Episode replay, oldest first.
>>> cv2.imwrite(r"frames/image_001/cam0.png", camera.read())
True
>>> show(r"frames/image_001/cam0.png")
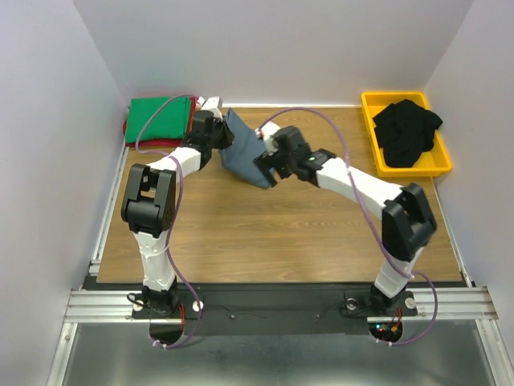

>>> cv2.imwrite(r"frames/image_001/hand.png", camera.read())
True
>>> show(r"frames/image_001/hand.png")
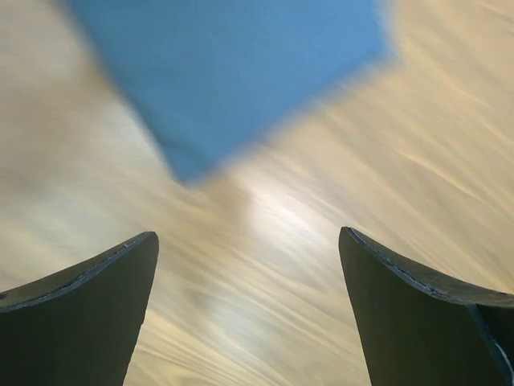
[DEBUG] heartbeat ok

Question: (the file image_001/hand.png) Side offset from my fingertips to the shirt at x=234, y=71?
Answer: 1.4 cm left

